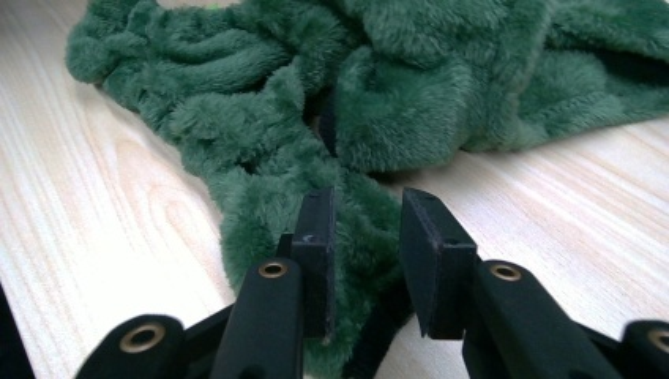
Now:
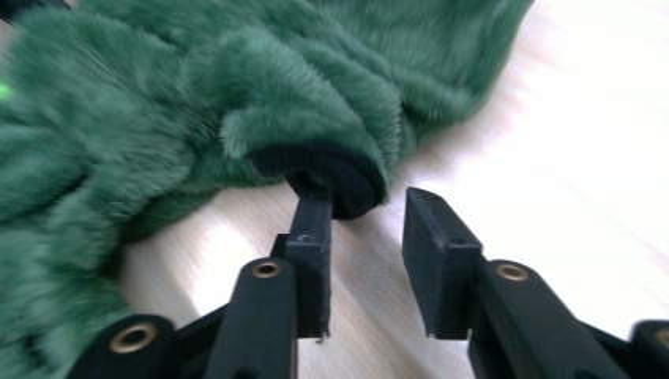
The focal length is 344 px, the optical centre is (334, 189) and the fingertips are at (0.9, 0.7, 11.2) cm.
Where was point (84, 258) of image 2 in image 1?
[295, 96]
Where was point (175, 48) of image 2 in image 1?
out of view
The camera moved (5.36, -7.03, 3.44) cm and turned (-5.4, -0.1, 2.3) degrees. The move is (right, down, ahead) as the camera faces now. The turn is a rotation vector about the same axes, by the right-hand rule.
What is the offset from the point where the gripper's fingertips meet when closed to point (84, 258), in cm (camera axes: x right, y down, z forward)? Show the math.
Match in image 1: (295, 96)
Lens distortion: small
With the camera's turn undone = (295, 96) rotated by (5.4, 0.1, -2.3) degrees = (290, 62)
Parallax in x = 290 - 84 = 206 px
Pixels from centre = 290 - 334 = -44 px
Depth = (focal length * move right - pixels from centre * move ahead) / parallax = (344 * 5.36 - (-44) * 3.44) / 206 = (1843.84 - (-151.36)) / 206 = 1995.2 / 206 = 9.7 cm
Right of the camera = (x - centre x) * depth / focal length = (84 - 334) * 9.7 / 344 = -7.0 cm
Down from the camera = (y - centre y) * depth / focal length = (258 - 189) * 9.7 / 344 = 1.9 cm
Offset = (right, down, depth) - fingertips = (-7.0, 1.9, 9.7) - (0.9, 0.7, 11.2) = (-7.9, 1.2, -1.5) cm
Between the fingers? no
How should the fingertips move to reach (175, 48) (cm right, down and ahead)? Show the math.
Match in image 1: out of view, so can't triangulate
Depth by eye ≈ 10.8 cm
Right of the camera = (x - centre x) * depth / focal length = (175 - 334) * 10.8 / 344 = -5.0 cm
Down from the camera = (y - centre y) * depth / focal length = (48 - 189) * 10.8 / 344 = -4.4 cm
Offset = (right, down, depth) - fingertips = (-5.0, -4.4, 10.8) - (0.9, 0.7, 11.2) = (-5.9, -5.1, -0.4) cm
Between the fingers? no
